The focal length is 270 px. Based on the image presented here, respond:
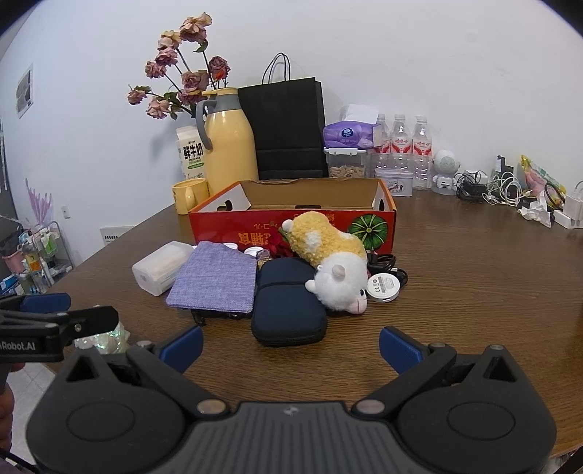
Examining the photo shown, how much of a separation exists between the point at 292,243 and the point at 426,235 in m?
0.278

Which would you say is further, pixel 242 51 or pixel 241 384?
pixel 242 51

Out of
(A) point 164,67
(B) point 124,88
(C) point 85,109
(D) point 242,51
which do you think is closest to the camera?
(A) point 164,67

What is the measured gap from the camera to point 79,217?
123.4 cm

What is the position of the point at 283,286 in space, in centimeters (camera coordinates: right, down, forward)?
(-1.0, 2.5, 29.7)

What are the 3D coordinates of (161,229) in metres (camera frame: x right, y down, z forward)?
(-0.312, -0.079, 0.587)

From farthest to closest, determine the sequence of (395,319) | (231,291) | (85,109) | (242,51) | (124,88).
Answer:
(85,109) → (124,88) → (242,51) → (231,291) → (395,319)

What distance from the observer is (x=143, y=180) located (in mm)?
1014

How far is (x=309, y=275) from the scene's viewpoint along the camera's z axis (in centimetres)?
31.2

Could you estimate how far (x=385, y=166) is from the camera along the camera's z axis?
2.371 feet

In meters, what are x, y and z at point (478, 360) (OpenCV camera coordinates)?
(0.062, 0.032, 0.070)

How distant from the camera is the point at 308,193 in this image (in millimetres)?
597

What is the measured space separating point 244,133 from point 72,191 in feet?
4.226

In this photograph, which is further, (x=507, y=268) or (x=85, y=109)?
(x=85, y=109)

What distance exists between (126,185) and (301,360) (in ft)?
3.971

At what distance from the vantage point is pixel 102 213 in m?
1.172

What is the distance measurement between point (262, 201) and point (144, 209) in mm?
762

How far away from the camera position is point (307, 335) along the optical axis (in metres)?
0.244

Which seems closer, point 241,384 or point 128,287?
point 241,384

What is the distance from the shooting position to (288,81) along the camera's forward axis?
0.619 m

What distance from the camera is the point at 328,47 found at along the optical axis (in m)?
0.622

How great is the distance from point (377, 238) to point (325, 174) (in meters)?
0.407

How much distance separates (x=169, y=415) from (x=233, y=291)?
0.253m
